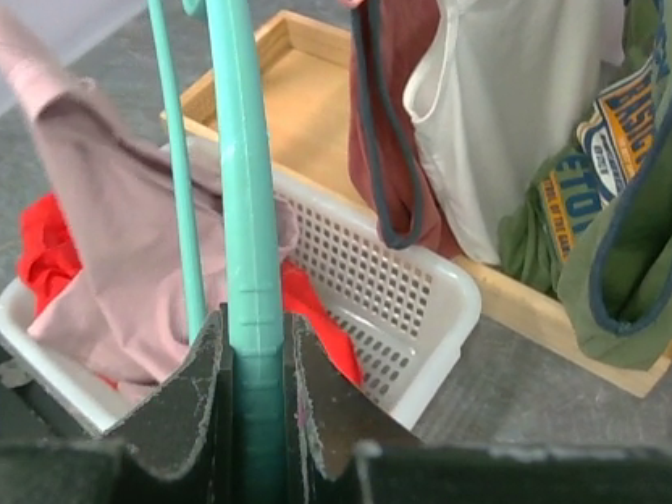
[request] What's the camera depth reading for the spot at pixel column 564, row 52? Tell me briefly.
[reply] Roughly 54.3 cm from the viewpoint.
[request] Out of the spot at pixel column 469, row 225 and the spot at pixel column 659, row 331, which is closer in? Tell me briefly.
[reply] I'd say the spot at pixel column 659, row 331.
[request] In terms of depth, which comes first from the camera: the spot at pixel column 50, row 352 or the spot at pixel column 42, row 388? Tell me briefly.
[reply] The spot at pixel column 50, row 352.
